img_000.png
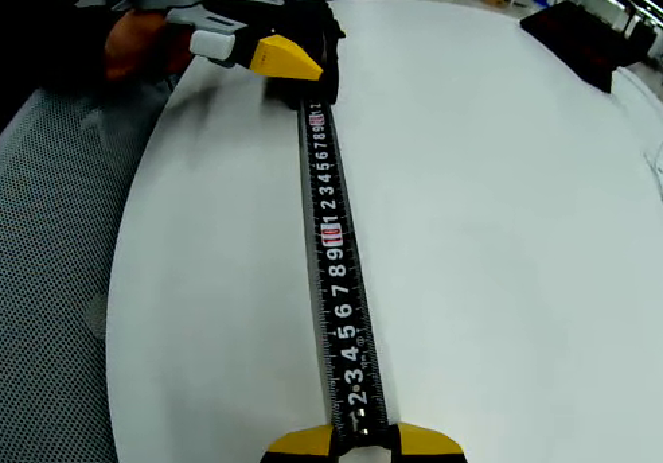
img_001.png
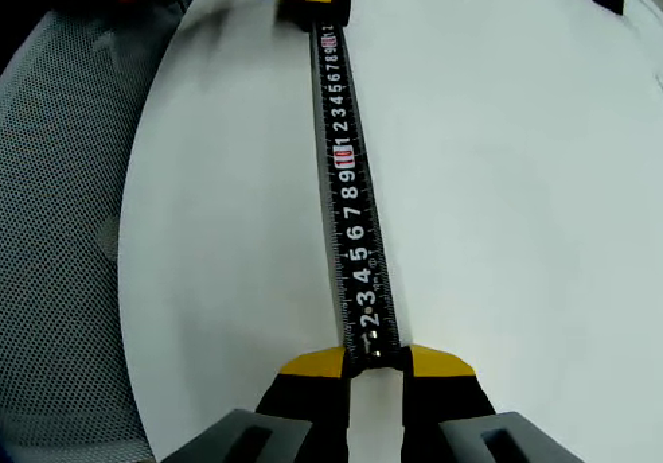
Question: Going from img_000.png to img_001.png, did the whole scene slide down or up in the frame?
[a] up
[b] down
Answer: a

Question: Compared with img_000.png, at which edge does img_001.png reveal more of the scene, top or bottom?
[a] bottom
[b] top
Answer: a

